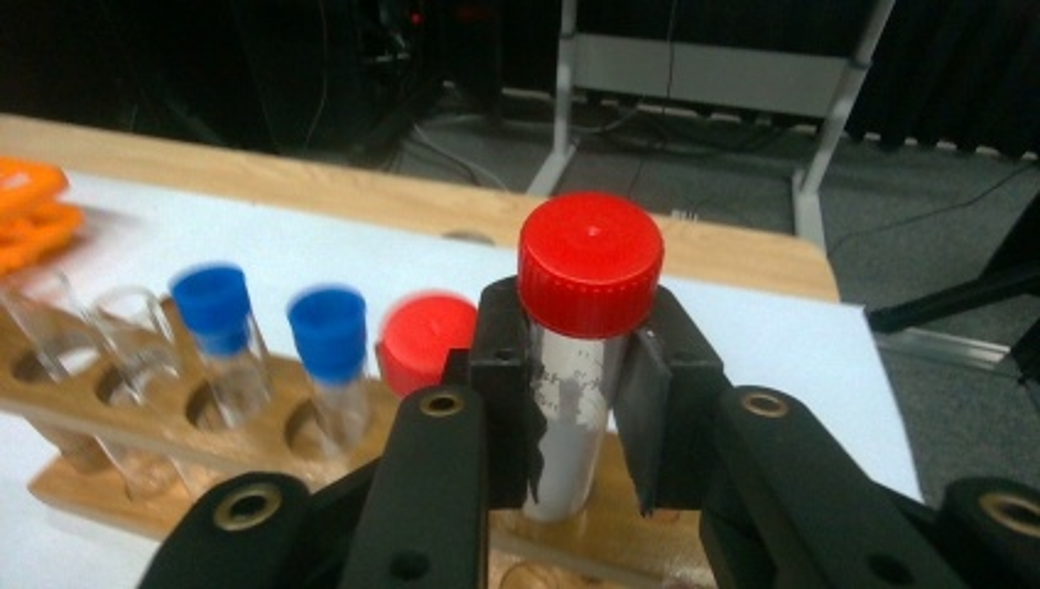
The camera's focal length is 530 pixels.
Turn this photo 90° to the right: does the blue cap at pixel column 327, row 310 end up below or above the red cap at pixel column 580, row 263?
above
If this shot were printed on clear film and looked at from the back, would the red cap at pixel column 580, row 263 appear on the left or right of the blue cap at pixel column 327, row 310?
left
